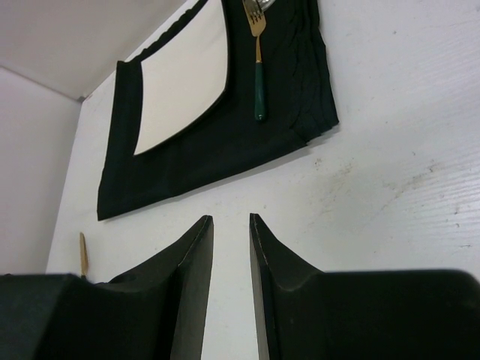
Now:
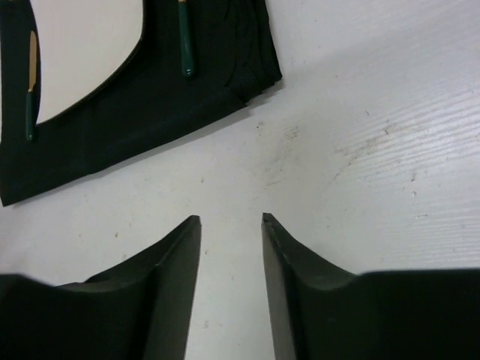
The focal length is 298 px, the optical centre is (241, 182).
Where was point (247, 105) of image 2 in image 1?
[307, 144]
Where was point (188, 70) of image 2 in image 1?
[260, 116]
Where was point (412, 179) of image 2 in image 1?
[455, 212]
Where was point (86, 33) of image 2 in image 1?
[180, 86]
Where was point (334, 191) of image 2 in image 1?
[381, 220]
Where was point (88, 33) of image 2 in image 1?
[182, 86]
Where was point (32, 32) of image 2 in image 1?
[139, 86]
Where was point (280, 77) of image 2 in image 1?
[337, 122]
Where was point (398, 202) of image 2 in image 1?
[442, 232]
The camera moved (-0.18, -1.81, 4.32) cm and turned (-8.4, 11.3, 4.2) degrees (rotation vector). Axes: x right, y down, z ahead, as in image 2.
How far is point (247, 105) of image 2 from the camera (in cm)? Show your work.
Match in image 1: (307, 144)
Lens distortion: small
Corrected for the turn = (307, 144) rotated by (8.4, -11.3, -4.2) degrees = (244, 97)
Disparity in y = 97 - 105 = -8 px, too small to triangulate
Estimated depth ≈ 25.1 cm
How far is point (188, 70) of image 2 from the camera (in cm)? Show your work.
Match in image 1: (260, 116)
Lens distortion: small
Corrected for the turn = (260, 116) rotated by (8.4, -11.3, -4.2) degrees = (194, 68)
Disparity in x = 194 - 188 = 6 px, too small to triangulate
Estimated depth ≈ 26.9 cm
